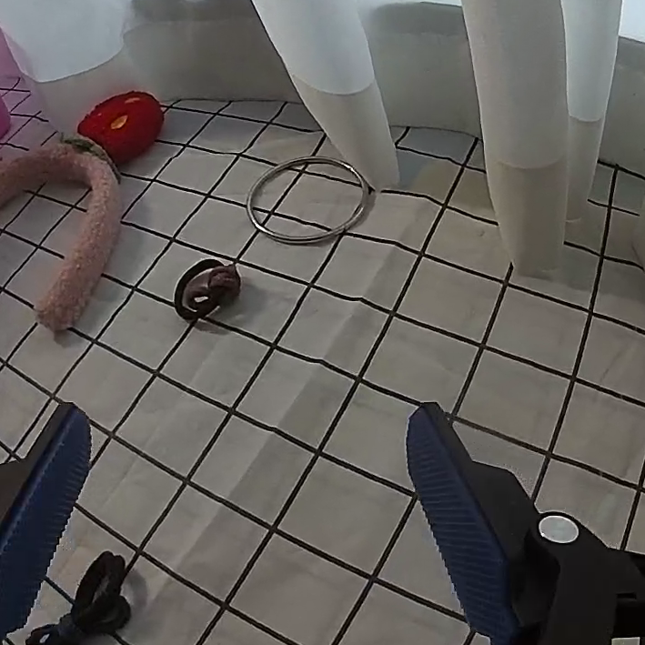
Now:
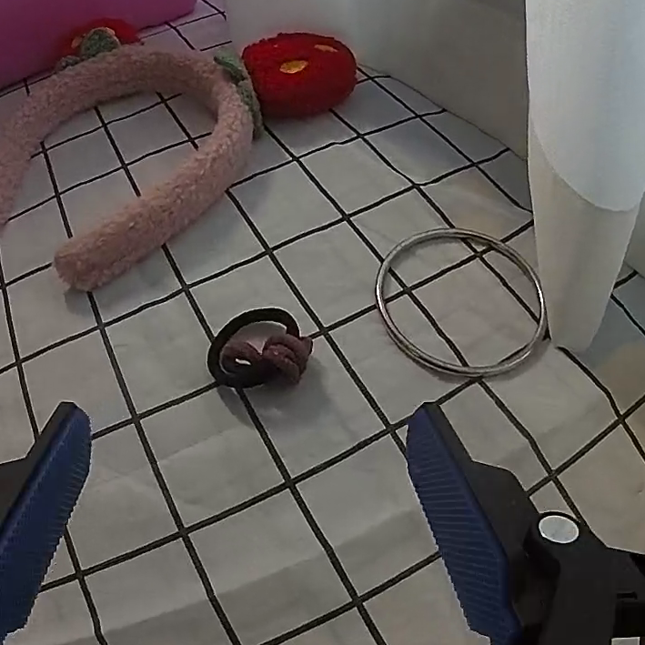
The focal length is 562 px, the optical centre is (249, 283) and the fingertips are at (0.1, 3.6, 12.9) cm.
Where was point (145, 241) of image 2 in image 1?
[90, 275]
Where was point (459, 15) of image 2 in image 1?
[211, 33]
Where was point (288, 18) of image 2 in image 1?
[97, 92]
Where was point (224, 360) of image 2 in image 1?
[189, 303]
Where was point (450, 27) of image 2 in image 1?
[209, 44]
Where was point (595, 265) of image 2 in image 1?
[371, 130]
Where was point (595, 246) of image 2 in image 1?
[364, 119]
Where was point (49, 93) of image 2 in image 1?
out of view
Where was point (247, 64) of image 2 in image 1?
[88, 135]
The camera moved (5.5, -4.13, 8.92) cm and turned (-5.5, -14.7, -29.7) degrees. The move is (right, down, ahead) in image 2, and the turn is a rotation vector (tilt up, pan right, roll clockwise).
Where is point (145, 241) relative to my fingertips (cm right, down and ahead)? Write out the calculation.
Same point in image 1: (90, 275)
Lens distortion: small
With the camera's turn undone = (90, 275) rotated by (5.5, 14.7, 29.7) degrees = (269, 184)
Parallax in x = 269 − 145 = 124 px
Pixels from centre = 269 − 249 = 20 px
Depth = (focal length × move right − pixels from centre × move ahead) ÷ parallax = (562 × 5.5 − 20 × 8.92) ÷ 124 = (3091 − 178.4) ÷ 124 = 2912.6 ÷ 124 = 23.5 cm
Right of the camera = (x − centre x) × depth ÷ focal length = (145 − 249) × 23.5 ÷ 562 = -4.3 cm
Down from the camera = (y − centre y) × depth ÷ focal length = (241 − 283) × 23.5 ÷ 562 = -1.8 cm
Offset = (right, down, depth) − fingertips = (-4.3, -1.8, 23.5) − (0.1, 3.6, 12.9) = (-4.4, -5.4, 10.6) cm
Would the fingertips close on that exact spot? no
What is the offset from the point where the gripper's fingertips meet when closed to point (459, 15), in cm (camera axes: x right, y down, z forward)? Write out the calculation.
Same point in image 1: (211, 33)
Lens distortion: too large to triangulate
Depth ≈ 25.6 cm
Right of the camera ≈ 11.1 cm
Down from the camera ≈ -14.1 cm
Offset = (right, down, depth) − fingertips = (11.1, -14.1, 25.6) − (0.1, 3.6, 12.9) = (11.0, -17.7, 12.7) cm
Would the fingertips close on that exact spot? no
